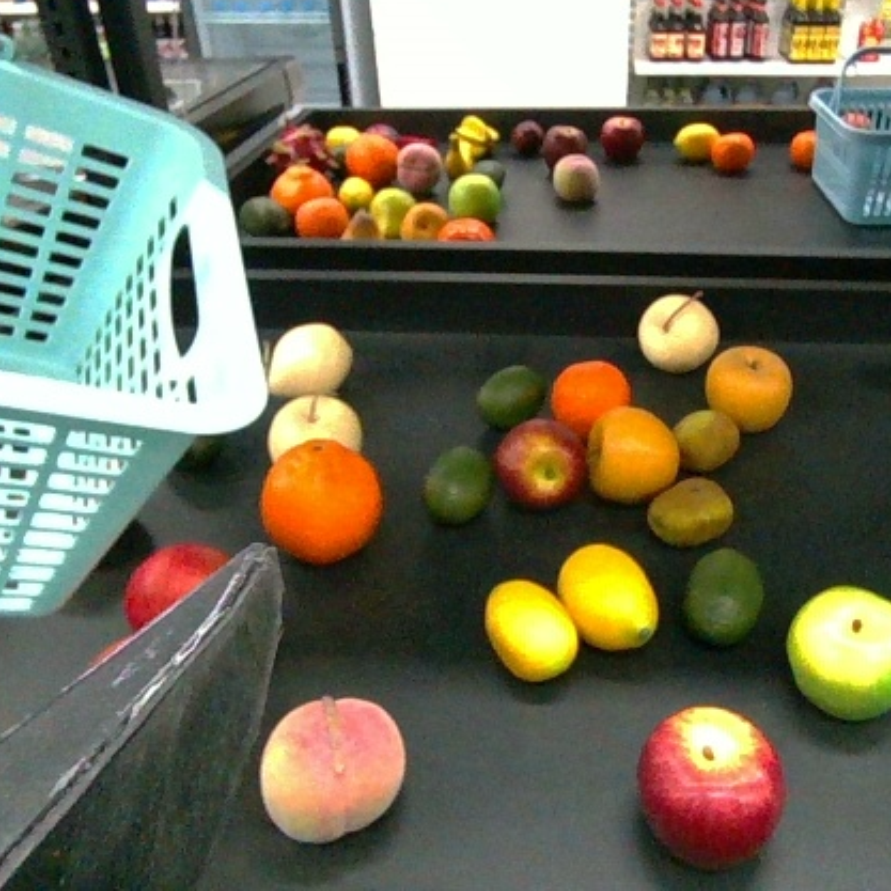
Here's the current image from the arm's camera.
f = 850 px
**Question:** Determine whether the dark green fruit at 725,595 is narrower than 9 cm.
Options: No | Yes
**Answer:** Yes

